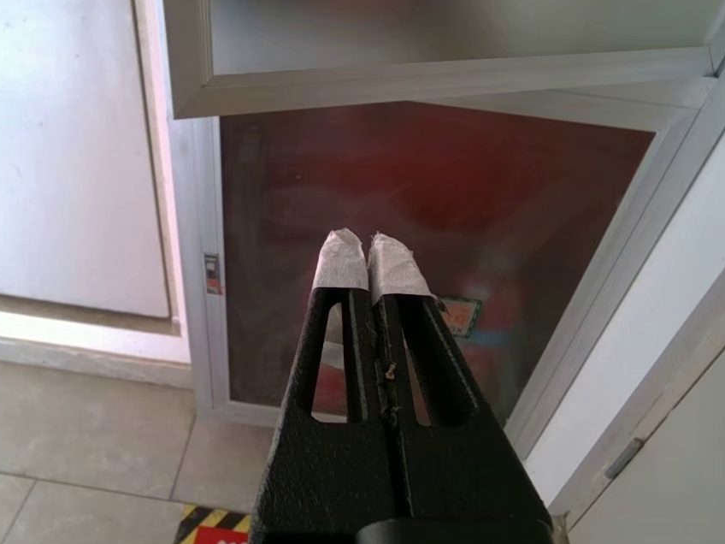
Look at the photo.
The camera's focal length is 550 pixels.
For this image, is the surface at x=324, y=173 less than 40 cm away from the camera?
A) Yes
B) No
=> B
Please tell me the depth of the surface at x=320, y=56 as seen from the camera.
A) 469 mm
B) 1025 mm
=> A
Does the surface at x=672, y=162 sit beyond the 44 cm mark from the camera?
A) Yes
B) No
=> A
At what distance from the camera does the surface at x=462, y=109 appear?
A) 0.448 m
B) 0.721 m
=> B
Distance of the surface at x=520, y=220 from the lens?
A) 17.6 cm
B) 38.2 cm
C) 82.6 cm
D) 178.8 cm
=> C
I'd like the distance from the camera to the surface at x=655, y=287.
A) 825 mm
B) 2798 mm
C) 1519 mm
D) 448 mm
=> A
